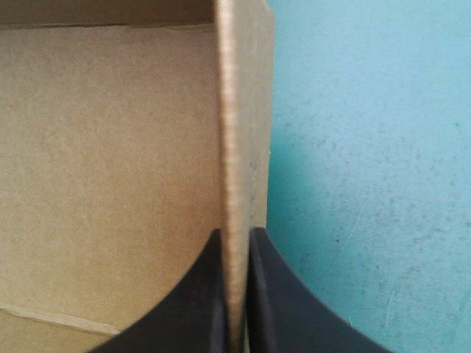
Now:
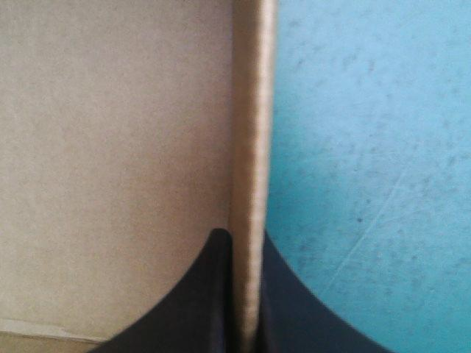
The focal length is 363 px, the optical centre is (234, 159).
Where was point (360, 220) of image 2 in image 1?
[337, 240]
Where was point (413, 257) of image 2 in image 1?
[376, 267]
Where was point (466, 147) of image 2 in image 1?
[400, 191]
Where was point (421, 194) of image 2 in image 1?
[375, 222]
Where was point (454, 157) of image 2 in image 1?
[393, 198]
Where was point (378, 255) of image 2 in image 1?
[352, 265]
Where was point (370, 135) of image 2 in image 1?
[338, 186]
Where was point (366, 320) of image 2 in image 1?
[349, 314]
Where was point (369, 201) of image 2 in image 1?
[342, 228]
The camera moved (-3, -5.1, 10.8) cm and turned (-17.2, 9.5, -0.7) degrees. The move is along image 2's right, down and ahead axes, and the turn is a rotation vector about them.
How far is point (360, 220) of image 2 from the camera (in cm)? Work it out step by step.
Match in image 1: (337, 240)
Lens distortion: small
With the camera's turn undone = (337, 240) rotated by (17.2, -9.5, 0.7) degrees = (272, 129)
Shift in y = 129 - 220 = -91 px
Pixels from centre = 129 - 159 = -30 px
Depth = (focal length * move down - pixels from centre * move ahead) / shift = (363 * (-5.1) - (-30) * 10.8) / (-91) = (-1851.3 - (-324)) / (-91) = -1527.3 / (-91) = 16.8 cm
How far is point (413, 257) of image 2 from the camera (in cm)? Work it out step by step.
Match in image 1: (376, 267)
Lens distortion: small
With the camera's turn undone = (376, 267) rotated by (17.2, -9.5, 0.7) degrees = (305, 154)
Shift in x = 305 - 413 = -108 px
Pixels from centre = 305 - 234 = 71 px
Depth = (focal length * move right - pixels from centre * move ahead) / shift = (363 * (-3) - 71 * 10.8) / (-108) = (-1089 - 766.8) / (-108) = -1855.8 / (-108) = 17.2 cm
